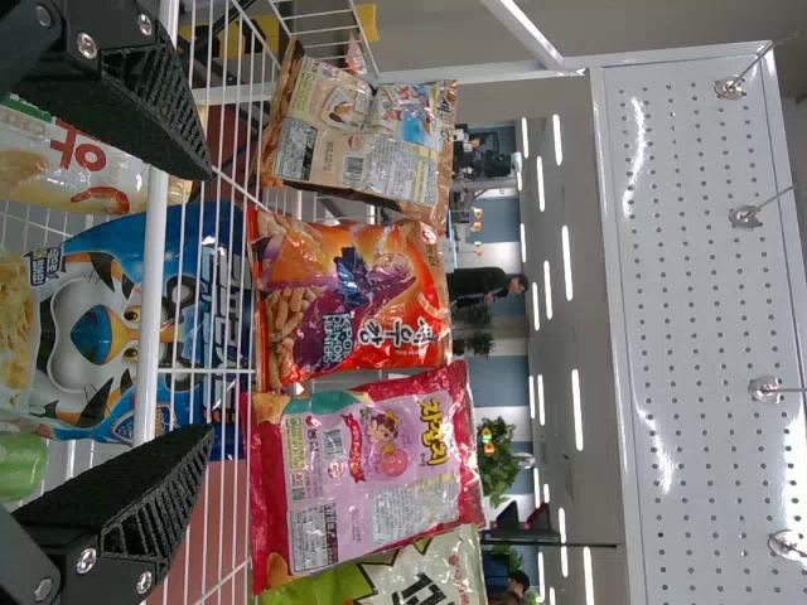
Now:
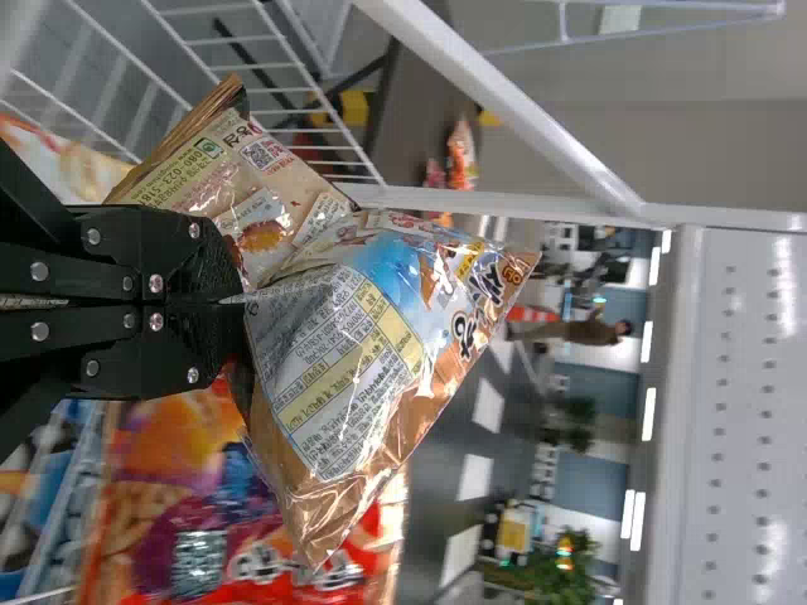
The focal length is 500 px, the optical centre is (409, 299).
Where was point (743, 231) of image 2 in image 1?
[624, 69]
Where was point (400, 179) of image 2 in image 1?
hidden
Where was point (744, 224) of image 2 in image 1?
[624, 64]
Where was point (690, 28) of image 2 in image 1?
out of view
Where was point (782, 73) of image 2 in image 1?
out of view
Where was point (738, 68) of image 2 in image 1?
out of view
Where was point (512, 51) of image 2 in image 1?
out of view
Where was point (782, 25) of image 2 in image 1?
out of view
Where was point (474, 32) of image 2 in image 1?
out of view
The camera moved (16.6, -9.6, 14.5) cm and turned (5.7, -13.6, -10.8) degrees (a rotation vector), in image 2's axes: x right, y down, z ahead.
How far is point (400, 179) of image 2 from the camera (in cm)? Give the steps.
Match in image 1: hidden, so can't triangulate
Depth by eye ~ 116.5 cm
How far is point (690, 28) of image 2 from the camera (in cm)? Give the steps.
Match in image 1: out of view, so can't triangulate
Depth by eye ~ 146.4 cm
